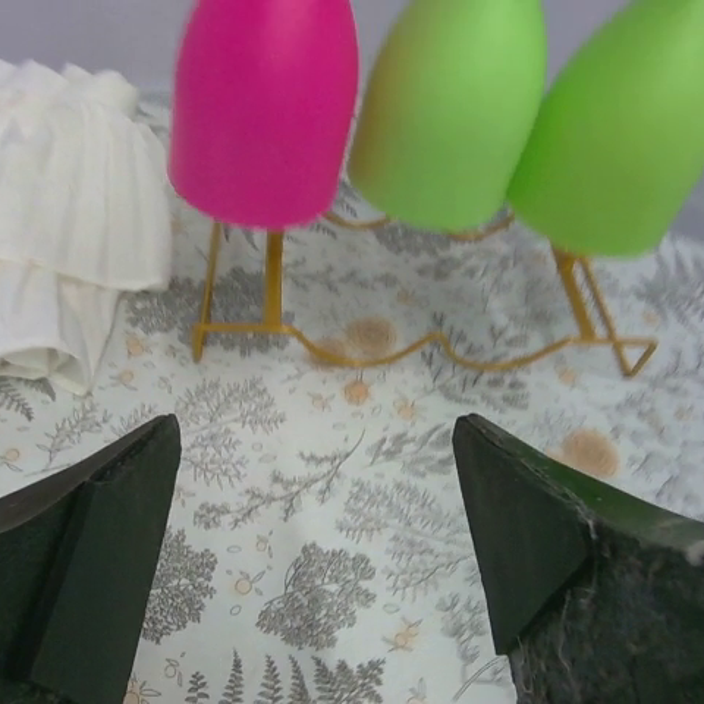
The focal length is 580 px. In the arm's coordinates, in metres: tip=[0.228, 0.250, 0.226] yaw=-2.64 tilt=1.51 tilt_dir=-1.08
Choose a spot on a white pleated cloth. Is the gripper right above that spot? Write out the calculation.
White pleated cloth: at (3, 220)
Going straight down, the gripper lands at: (277, 619)
Gap right in the picture ≈ -0.210 m
Gap up in the picture ≈ 0.247 m
Picture right, in the arm's axes = (cos(yaw), sin(yaw)) = (cos(-2.64), sin(-2.64)) = (-0.877, -0.481)
Picture up, in the arm's axes = (-sin(yaw), cos(yaw)) = (0.481, -0.877)
Move = gap right * picture right + gap up * picture up = -0.210 * (-0.877, -0.481) + 0.247 * (0.481, -0.877) = (0.303, -0.116) m
Target = tip + move = (0.228, 0.250) + (0.303, -0.116) = (0.531, 0.134) m
Length of the move = sqrt(0.303^2 + (-0.116)^2) = 0.324 m
Lined up (within 0.02 m)? 0.324 >= 0.02, so no
